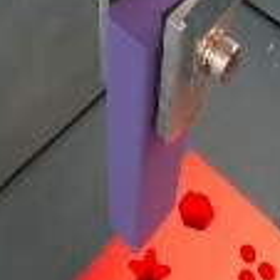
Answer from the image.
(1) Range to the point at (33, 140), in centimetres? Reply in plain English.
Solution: The point at (33, 140) appears at a camera distance of 45.7 cm.
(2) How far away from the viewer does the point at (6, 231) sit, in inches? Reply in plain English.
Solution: The point at (6, 231) sits 16.2 in from the camera.
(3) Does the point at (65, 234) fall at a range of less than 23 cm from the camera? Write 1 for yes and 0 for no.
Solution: 0
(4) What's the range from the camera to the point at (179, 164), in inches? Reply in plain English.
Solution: The estimated depth of the point at (179, 164) from the camera is 7.4 in.
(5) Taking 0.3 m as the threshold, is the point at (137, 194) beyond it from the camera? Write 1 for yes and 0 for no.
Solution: 0
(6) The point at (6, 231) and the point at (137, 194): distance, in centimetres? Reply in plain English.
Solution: The straight-line distance between the point at (6, 231) and the point at (137, 194) is 28.8 cm.
